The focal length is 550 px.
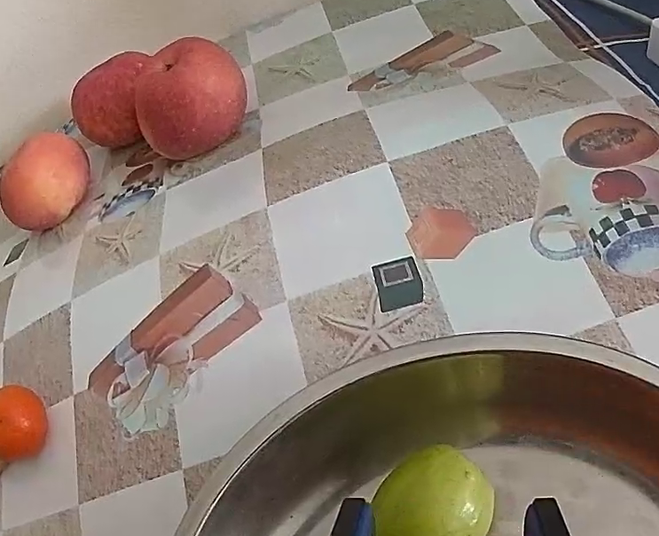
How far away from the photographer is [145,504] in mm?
217

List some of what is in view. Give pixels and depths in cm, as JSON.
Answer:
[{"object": "steel plate", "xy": [233, 474], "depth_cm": 17.7}, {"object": "green fruit", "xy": [434, 532], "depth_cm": 14.6}]

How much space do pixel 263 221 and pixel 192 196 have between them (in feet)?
0.21

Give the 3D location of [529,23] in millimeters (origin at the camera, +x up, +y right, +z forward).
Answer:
(182, 131, 346)

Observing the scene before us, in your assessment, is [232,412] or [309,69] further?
[309,69]

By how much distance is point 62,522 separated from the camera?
22.6cm

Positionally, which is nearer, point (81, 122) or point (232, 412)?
point (232, 412)

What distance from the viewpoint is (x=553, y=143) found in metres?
0.25

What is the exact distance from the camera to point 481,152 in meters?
0.26

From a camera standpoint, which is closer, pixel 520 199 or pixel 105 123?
pixel 520 199

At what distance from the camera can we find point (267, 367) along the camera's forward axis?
0.23 metres

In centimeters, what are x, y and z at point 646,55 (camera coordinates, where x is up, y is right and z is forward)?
(15.3, 19.8, 30.0)

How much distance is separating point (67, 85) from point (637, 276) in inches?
19.03

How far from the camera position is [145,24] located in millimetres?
429

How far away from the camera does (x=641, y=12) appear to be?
331 mm

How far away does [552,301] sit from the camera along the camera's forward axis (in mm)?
213

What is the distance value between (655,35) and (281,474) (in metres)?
0.33

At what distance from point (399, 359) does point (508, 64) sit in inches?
9.12
